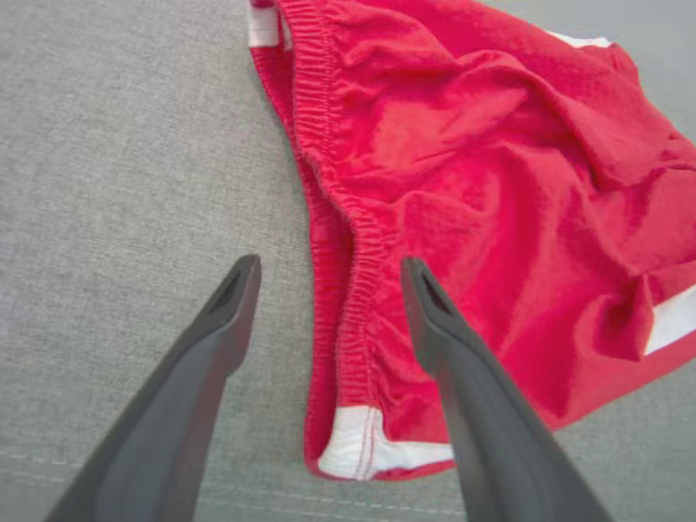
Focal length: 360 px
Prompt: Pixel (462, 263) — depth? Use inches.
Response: 6.3in

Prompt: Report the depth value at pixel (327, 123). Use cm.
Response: 15.1cm

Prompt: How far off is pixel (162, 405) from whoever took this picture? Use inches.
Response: 2.4in

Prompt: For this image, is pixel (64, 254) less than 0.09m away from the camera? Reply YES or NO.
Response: NO

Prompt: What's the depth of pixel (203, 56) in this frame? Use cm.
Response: 16.4cm

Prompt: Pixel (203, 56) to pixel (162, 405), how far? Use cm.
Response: 16.8cm

